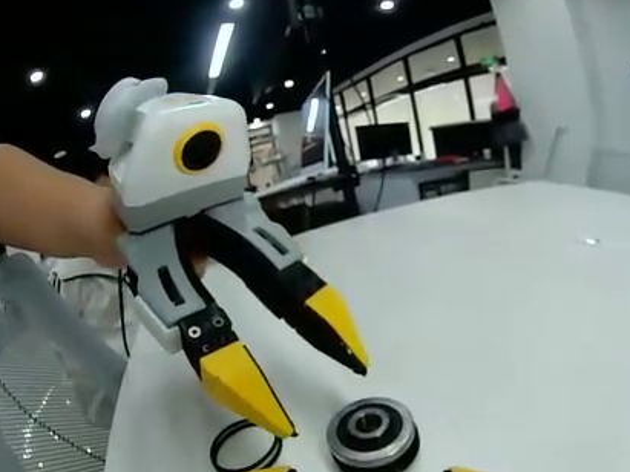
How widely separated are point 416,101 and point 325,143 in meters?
3.55

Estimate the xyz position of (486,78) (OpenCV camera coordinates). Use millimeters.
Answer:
(1613, -1723, 2712)

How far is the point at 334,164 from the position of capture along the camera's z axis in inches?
27.92

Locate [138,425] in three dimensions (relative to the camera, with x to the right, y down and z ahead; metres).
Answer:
(-0.142, 0.130, 0.190)

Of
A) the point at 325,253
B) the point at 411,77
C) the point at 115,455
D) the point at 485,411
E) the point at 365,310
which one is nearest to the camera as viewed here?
the point at 485,411

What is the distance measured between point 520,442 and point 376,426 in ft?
0.24

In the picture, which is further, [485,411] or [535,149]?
[535,149]

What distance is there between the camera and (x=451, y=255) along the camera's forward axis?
1.233ft

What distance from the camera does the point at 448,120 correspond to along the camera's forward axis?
3328 millimetres

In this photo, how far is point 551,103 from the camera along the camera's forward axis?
1640 millimetres

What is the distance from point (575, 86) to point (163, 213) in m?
2.37

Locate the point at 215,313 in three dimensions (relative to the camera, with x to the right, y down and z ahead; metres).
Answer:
(-0.047, 0.033, 0.142)

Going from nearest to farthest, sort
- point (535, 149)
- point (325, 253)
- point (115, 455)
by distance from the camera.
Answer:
point (115, 455) < point (325, 253) < point (535, 149)

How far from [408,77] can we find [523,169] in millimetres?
2258

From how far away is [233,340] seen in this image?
0.14 metres

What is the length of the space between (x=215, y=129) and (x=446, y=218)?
1.654 feet

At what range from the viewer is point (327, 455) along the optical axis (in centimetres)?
13.5

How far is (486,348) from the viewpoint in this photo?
185mm

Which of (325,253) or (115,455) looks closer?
(115,455)

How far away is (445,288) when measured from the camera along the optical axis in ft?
0.94

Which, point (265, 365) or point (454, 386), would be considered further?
point (265, 365)

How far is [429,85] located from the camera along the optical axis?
134.77 inches

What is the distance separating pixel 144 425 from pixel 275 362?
0.385 ft
